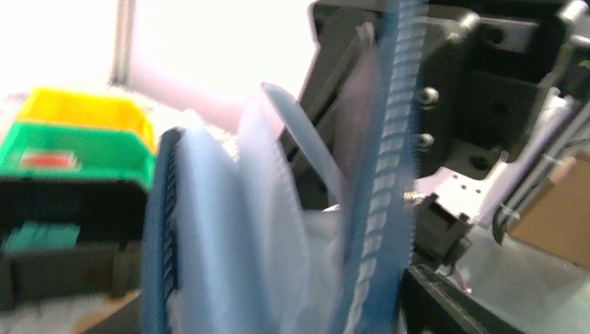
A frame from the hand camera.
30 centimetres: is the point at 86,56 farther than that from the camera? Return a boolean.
true
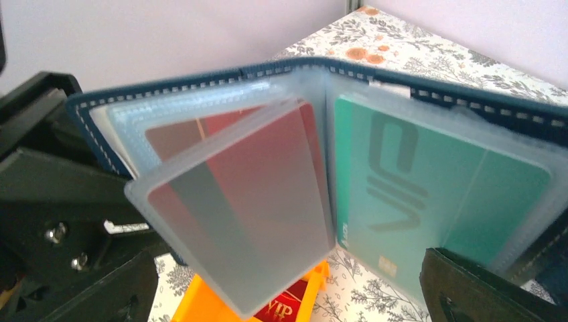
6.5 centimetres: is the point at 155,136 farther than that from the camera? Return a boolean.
true
